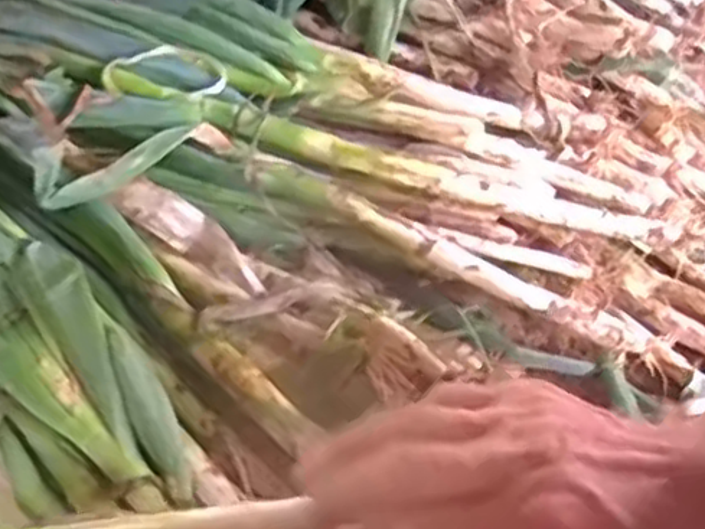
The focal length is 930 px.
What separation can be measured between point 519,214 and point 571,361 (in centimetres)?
15.9

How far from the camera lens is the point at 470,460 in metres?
0.316

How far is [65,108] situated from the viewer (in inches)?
34.19

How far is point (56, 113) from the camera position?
2.836 ft

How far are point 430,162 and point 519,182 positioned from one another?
92 mm

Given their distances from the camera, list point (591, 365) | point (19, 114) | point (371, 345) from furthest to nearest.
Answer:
point (591, 365) > point (19, 114) > point (371, 345)

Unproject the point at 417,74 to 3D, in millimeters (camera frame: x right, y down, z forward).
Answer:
(71, -208, 1008)

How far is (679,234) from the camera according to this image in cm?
92.8

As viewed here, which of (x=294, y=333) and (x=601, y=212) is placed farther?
(x=601, y=212)

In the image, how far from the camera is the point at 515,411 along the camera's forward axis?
33.9 cm

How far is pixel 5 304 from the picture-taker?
683 mm

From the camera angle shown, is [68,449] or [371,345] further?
[371,345]

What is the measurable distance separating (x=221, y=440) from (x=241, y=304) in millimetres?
127

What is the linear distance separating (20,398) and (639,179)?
666 millimetres

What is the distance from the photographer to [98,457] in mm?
670

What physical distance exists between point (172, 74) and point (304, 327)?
1.007 ft

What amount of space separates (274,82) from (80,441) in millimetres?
409

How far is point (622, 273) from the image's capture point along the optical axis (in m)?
1.012

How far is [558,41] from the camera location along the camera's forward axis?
39.11 inches

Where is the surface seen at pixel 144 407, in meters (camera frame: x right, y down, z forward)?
(-0.151, 0.104, 0.685)

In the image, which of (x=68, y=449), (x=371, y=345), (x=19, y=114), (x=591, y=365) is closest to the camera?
(x=68, y=449)

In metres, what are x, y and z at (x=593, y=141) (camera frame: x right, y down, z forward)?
(0.251, -0.128, 0.957)

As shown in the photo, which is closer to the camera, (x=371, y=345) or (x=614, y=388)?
(x=371, y=345)
